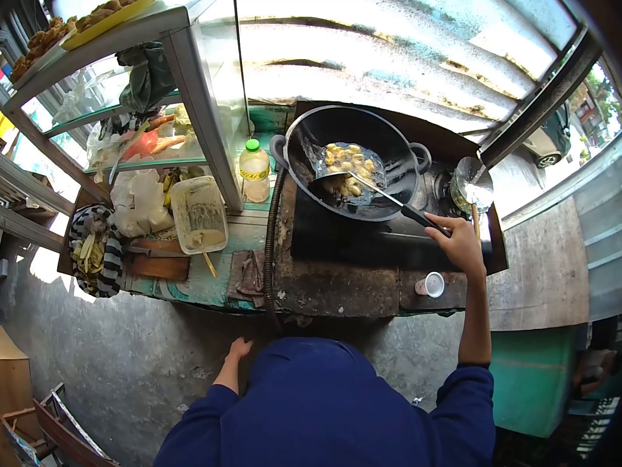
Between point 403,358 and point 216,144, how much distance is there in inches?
62.14

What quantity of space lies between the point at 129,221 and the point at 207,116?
493 mm

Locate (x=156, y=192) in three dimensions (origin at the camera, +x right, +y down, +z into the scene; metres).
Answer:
(-0.452, -0.125, 0.592)

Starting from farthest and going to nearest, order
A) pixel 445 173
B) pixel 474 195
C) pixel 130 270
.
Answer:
pixel 445 173, pixel 474 195, pixel 130 270

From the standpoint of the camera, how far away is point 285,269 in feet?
2.16

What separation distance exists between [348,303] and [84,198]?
2.963 ft

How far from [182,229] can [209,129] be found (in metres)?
0.34

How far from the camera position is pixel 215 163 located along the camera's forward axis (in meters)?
0.45

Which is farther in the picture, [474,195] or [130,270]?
[474,195]

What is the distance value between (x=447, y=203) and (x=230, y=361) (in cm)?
82.5

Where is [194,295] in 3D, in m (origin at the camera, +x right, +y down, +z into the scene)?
(-0.326, 0.175, 0.603)

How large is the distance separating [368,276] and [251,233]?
14.40 inches

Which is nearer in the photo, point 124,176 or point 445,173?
point 124,176

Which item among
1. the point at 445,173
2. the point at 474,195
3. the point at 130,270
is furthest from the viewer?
the point at 445,173

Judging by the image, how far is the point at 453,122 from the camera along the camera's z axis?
66.6 centimetres

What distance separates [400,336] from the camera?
4.530ft

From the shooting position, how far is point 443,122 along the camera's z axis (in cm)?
66.7

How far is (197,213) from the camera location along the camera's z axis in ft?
2.09

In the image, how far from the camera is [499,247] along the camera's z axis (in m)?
0.67

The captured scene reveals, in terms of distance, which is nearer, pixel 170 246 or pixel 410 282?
pixel 170 246

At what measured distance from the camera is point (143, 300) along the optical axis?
1.22 meters

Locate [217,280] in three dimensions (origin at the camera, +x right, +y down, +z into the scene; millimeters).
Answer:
(-262, 133, 628)

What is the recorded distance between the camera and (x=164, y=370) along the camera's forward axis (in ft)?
3.52
